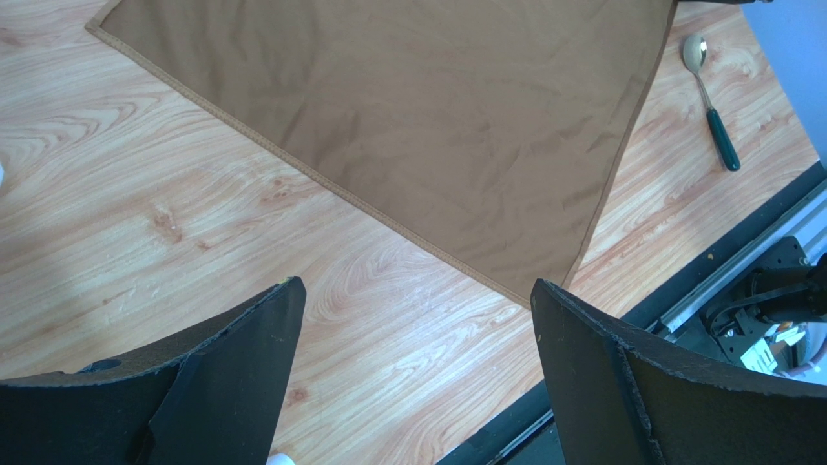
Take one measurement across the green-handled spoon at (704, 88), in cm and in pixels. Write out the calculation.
True span ≈ 18.0 cm
Endpoints: (690, 35), (727, 168)
Span in pixels = √((727 - 690)² + (168 - 35)²) = 138 px
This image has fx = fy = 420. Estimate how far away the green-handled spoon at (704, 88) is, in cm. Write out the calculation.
Distance from the camera = focal length × true span / span in pixels = 420 × 18.0 / 138 = 54.8 cm
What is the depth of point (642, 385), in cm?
7.6
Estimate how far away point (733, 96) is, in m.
0.560
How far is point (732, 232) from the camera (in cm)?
53.3
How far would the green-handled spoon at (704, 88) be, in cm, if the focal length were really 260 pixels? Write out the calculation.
Distance from the camera = focal length × true span / span in pixels = 260 × 18.0 / 138 = 33.9 cm
